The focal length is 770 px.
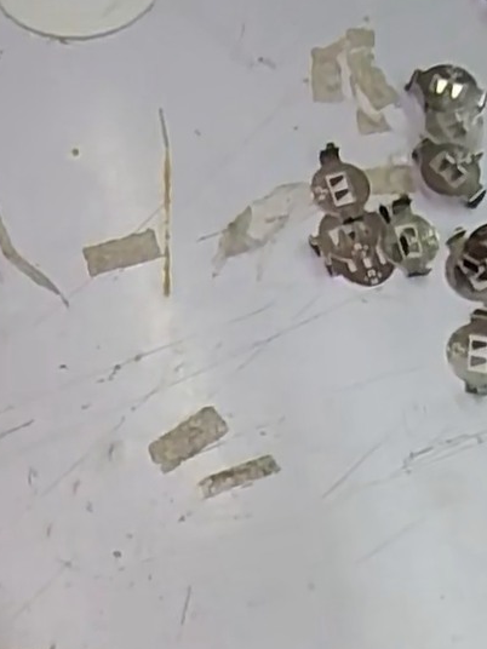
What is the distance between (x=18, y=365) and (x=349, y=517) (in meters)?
0.09

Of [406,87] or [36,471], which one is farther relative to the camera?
[406,87]

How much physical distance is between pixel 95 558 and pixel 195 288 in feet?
0.24

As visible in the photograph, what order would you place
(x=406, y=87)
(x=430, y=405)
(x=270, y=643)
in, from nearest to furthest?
(x=270, y=643) → (x=430, y=405) → (x=406, y=87)

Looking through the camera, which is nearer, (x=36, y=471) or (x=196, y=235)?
(x=36, y=471)

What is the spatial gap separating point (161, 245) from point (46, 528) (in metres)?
0.08

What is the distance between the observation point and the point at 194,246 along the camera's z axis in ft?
0.69

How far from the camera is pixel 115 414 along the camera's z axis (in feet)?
0.63

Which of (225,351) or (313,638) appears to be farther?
(225,351)

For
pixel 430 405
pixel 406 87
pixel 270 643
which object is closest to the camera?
pixel 270 643

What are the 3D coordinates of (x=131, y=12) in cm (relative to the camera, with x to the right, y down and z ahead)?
(-3.4, -9.4, 23.4)

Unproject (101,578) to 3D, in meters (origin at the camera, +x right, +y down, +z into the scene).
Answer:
(-0.034, 0.061, 0.180)

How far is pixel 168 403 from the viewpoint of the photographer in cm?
19.4

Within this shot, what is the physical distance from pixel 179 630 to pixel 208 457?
41 mm

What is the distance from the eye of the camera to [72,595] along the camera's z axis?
0.18m

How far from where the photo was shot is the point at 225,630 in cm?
17.7

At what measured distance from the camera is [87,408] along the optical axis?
0.633 feet

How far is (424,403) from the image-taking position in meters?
0.20

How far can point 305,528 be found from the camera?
0.18 m

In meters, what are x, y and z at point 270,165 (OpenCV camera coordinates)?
(0.008, -0.044, 0.216)

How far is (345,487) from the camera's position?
189 millimetres

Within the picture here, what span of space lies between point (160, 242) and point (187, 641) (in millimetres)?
102

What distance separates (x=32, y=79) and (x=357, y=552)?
0.16 meters
